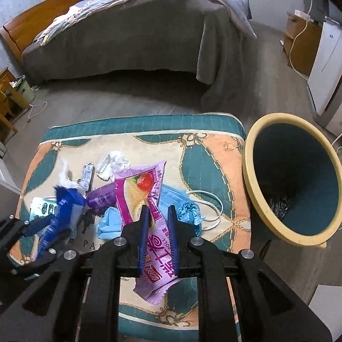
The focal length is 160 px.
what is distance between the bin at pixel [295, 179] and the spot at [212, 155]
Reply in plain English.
I get 11.4 inches.

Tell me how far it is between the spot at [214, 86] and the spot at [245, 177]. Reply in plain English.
I get 17.6 inches.

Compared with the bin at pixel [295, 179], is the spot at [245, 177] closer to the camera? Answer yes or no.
Yes.

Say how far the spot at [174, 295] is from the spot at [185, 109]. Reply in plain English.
About 25.4 inches.

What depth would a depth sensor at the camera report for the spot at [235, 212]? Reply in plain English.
Around 8.7 inches.

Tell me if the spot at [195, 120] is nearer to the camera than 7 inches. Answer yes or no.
No.

